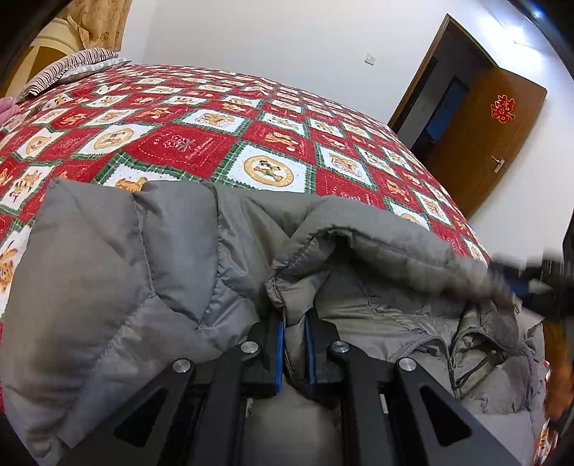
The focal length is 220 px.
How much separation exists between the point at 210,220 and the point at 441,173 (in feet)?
8.504

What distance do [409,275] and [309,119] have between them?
427mm

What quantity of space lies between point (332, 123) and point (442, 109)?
386.3 centimetres

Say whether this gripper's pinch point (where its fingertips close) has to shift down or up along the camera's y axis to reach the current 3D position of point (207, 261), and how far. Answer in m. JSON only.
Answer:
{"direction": "up", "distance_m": 0.028}

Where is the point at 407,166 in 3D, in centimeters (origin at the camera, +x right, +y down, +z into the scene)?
(28.3, -19.2, 45.1)

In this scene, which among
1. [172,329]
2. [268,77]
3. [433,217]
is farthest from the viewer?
[268,77]

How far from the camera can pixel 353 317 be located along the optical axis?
11.8cm

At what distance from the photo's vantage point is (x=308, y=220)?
10.2 centimetres

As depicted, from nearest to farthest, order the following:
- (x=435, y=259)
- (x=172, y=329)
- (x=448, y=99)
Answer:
(x=172, y=329)
(x=435, y=259)
(x=448, y=99)

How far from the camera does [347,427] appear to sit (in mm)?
44

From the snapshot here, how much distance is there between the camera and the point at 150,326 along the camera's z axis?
75mm

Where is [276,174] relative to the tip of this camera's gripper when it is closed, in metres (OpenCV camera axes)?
(-0.012, -0.106, 0.078)

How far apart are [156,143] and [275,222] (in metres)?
0.164

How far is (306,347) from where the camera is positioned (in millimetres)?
82

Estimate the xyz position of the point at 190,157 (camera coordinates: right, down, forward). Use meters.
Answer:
(-0.091, -0.083, 0.177)

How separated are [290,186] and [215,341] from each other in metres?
0.157

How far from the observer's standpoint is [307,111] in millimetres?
485

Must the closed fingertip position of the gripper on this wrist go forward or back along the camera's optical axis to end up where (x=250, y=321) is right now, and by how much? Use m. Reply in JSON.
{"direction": "back", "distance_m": 0.034}

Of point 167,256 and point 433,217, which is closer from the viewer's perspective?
point 167,256

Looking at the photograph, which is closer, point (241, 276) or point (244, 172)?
point (241, 276)

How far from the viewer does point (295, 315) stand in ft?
0.314

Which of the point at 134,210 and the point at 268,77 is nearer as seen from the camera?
the point at 134,210

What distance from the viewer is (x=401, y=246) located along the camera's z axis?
0.110 metres

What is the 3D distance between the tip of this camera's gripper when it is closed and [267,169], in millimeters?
136

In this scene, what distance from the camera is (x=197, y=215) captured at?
0.325 feet

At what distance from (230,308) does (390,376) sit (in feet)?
0.238

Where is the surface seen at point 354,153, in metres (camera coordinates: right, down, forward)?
(0.115, -0.164, 0.354)
